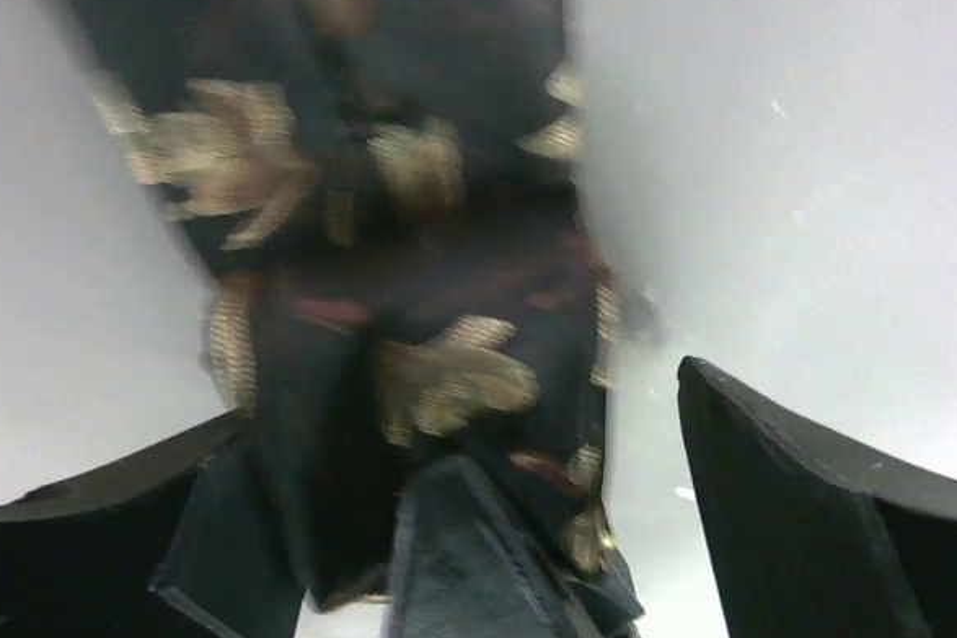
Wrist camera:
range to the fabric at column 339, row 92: 9.7 cm.
